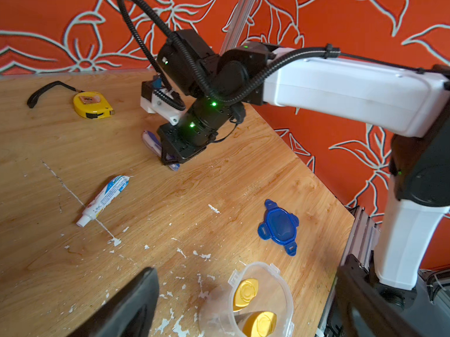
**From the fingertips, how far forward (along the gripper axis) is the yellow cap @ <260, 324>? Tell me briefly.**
Close to 60 millimeters.

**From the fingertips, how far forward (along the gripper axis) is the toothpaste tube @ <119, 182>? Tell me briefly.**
Close to 229 millimeters.

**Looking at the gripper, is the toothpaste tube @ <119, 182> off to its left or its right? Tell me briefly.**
From what I can see, left.

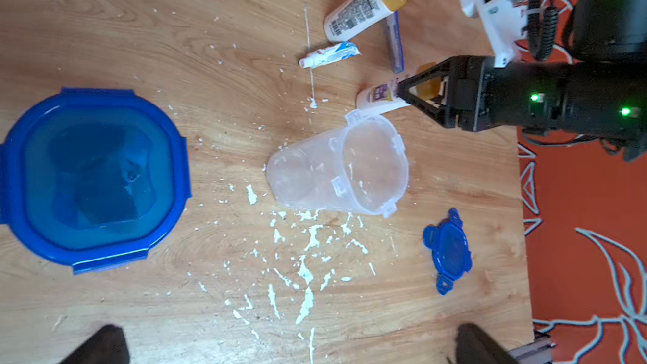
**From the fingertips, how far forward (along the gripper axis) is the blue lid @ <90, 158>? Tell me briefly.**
Close to 85 millimeters.

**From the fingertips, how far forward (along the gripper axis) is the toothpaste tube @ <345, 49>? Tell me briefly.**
Close to 395 millimeters.

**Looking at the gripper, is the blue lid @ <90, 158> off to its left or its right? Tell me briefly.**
From what I can see, left.

